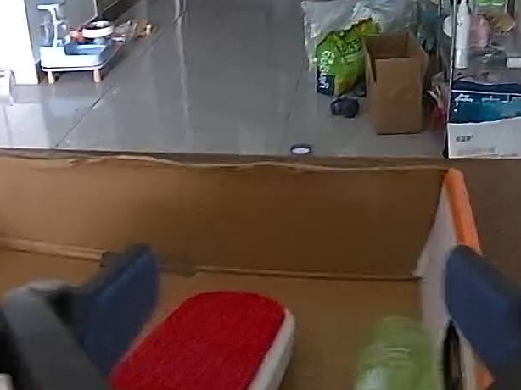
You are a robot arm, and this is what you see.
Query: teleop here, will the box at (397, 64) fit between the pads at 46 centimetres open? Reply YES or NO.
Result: YES
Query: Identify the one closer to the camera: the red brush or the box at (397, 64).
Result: The red brush
